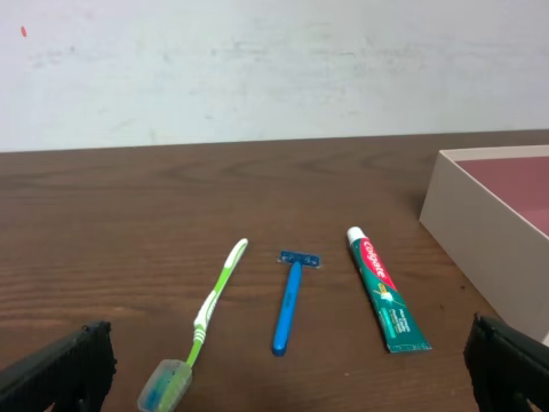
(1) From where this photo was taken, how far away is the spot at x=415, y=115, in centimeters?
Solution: The z-distance from the camera to the spot at x=415, y=115 is 65.0 cm.
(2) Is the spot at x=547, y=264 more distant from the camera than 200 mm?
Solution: Yes
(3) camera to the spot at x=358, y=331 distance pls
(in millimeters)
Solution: Along the camera's viewing axis, the spot at x=358, y=331 is 302 mm out.
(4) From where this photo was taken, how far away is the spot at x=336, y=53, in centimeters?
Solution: The camera sees the spot at x=336, y=53 at a depth of 56.7 cm.
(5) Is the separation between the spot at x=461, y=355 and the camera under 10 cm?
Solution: No
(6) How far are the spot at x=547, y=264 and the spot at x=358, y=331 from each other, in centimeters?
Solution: The straight-line distance between the spot at x=547, y=264 and the spot at x=358, y=331 is 15.0 cm.
